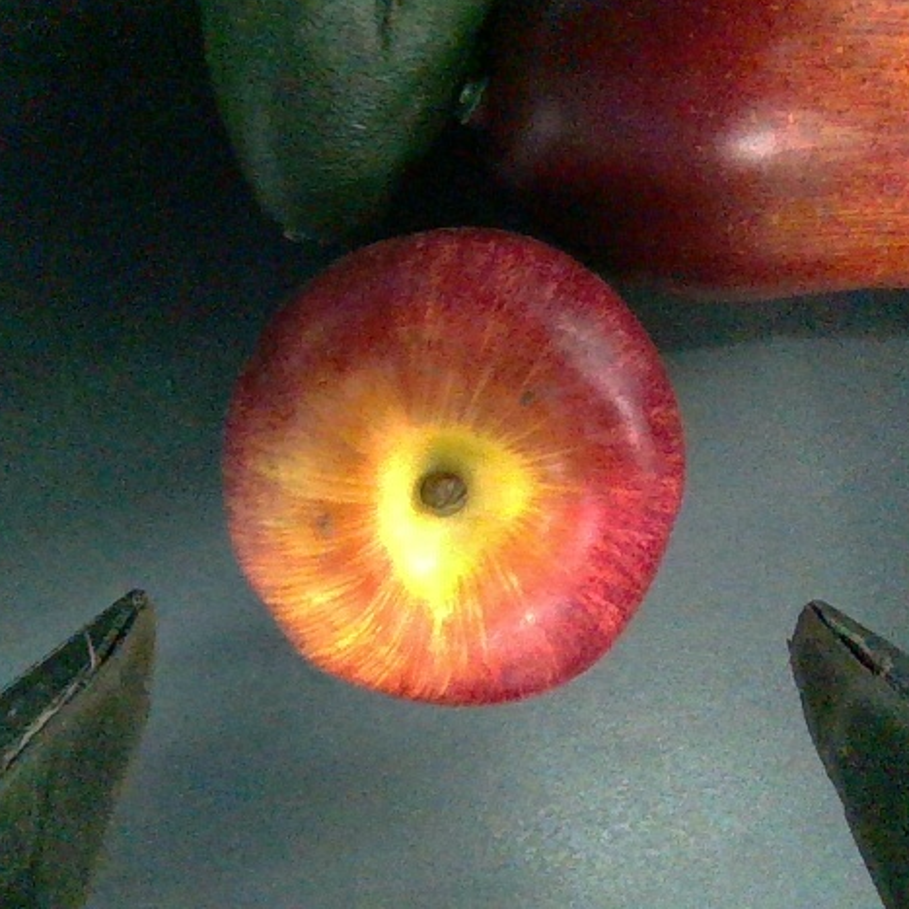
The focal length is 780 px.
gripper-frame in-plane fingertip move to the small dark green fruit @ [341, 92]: left: 0.019 metres; up: 0.057 metres
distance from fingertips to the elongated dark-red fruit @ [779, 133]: 0.086 metres
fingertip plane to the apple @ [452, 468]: 0.019 metres
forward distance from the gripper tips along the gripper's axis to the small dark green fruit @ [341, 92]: 0.062 metres
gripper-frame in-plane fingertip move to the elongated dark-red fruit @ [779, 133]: right: 0.048 metres; up: 0.053 metres
